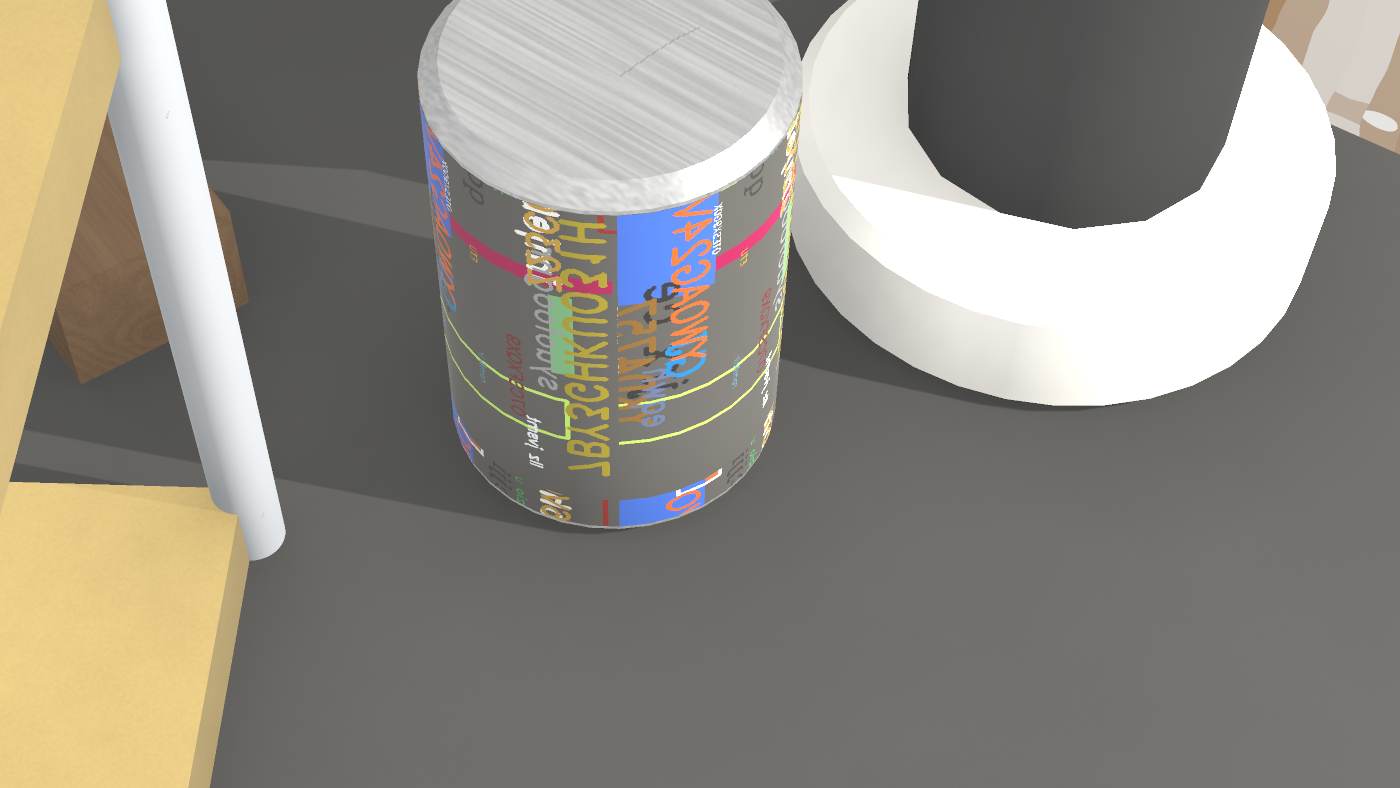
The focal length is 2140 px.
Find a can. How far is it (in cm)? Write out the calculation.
Pixel: (612, 243)
Opposite edges: (437, 264), (787, 264)
Apparent size = 787 - 437 = 350 px
Actual size ~ 7.1 cm
Depth = focal length * actual size / apparent size = 2140 * 7.1 / 350 = 43.4 cm
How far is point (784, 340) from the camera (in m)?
0.509
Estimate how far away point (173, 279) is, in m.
0.393
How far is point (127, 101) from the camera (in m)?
0.358
